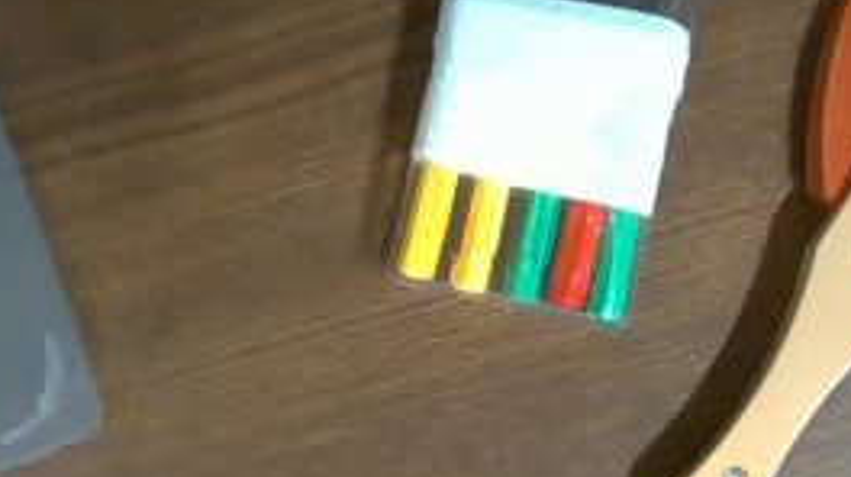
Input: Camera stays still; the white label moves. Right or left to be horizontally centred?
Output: Left
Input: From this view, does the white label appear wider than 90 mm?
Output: No
